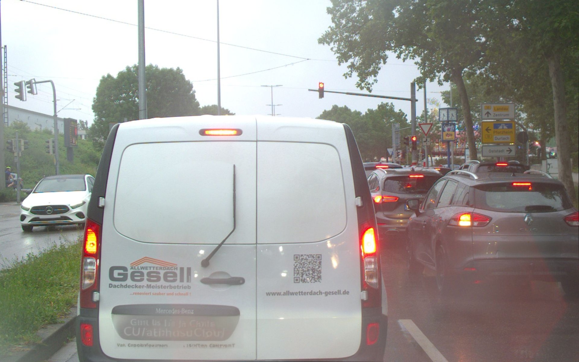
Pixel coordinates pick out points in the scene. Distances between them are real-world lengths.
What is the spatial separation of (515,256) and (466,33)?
82.4ft

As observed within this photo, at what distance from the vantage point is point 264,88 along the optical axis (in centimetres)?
549

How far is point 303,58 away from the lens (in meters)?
5.48

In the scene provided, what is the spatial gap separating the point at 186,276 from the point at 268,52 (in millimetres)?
1259

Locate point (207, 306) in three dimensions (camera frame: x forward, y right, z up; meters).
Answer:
(5.39, -0.42, -0.67)

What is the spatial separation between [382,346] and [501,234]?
613 centimetres

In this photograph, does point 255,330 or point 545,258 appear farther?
point 545,258

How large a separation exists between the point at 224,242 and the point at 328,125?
33.4 inches

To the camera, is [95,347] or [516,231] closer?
[95,347]

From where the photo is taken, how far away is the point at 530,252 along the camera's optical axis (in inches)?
446

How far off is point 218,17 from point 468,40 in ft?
102

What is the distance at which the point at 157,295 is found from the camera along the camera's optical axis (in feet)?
18.0

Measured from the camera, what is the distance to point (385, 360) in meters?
5.51

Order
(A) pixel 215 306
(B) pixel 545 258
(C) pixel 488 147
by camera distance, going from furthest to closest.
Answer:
(C) pixel 488 147
(B) pixel 545 258
(A) pixel 215 306

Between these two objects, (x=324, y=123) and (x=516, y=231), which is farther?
(x=516, y=231)

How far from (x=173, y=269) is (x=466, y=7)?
30.7m

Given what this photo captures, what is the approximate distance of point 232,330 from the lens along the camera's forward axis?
542cm

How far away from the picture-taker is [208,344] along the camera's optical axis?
5.42 metres

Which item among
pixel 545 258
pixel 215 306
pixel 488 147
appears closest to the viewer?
pixel 215 306

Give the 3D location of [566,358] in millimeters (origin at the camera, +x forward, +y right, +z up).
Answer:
(11352, 3067, -1977)

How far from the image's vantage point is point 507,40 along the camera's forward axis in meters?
38.3

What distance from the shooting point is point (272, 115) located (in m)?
5.53

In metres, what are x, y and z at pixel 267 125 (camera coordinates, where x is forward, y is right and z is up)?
(5.62, -0.11, 0.28)
